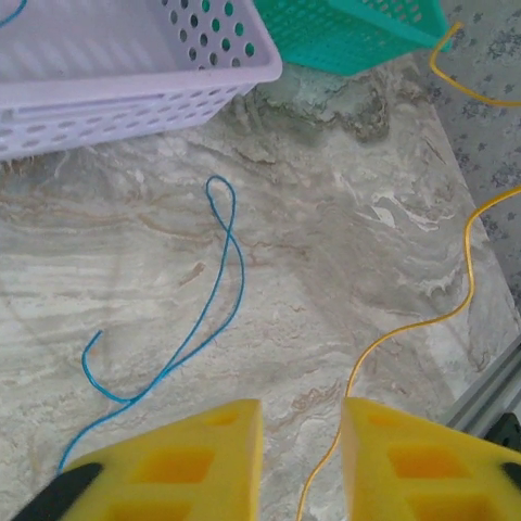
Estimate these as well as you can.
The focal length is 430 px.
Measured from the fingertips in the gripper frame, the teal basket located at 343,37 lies 3.7 cm to the right, 8.8 cm up and 34.3 cm forward.
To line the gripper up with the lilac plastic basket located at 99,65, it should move 13.2 cm to the left and 6.8 cm up.
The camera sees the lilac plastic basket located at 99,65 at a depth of 27.6 cm.
